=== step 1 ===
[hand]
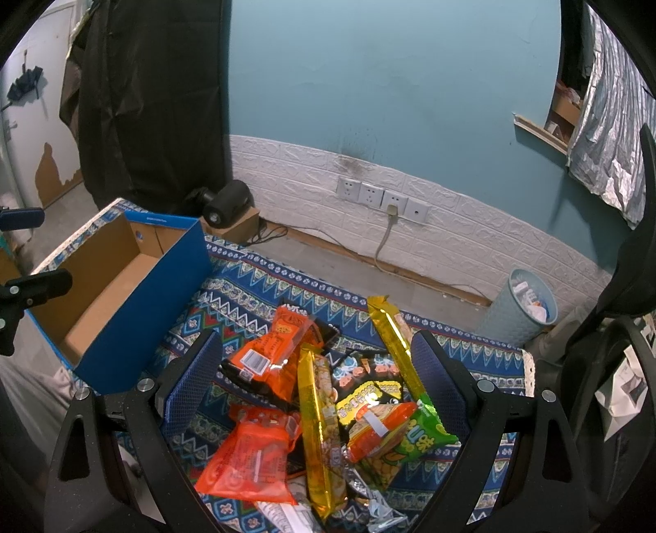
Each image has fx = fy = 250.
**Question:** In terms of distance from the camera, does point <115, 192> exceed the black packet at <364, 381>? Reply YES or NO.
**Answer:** YES.

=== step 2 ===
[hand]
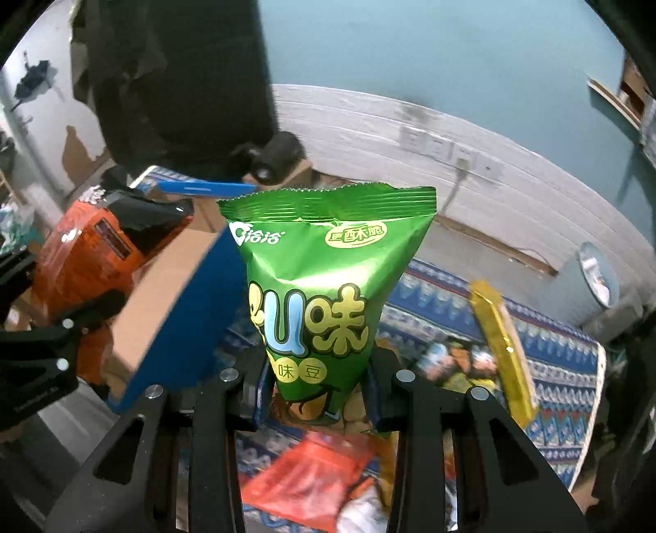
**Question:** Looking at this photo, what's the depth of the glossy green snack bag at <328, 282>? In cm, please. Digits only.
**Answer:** 6.7

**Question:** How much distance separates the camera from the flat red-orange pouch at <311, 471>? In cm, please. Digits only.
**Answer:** 17.9

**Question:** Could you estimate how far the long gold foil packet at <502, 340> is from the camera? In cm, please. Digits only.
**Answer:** 24.1

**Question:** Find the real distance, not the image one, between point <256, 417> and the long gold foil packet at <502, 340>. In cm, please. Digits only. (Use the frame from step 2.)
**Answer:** 30.8

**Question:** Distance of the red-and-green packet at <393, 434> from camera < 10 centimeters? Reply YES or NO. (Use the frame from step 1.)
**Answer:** NO.

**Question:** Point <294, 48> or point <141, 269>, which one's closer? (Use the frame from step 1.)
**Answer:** point <141, 269>

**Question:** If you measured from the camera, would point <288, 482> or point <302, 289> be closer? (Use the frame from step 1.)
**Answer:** point <288, 482>

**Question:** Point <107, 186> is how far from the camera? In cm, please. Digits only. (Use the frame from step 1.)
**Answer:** 63.2

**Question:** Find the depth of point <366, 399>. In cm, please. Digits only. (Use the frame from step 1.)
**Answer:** 26.9

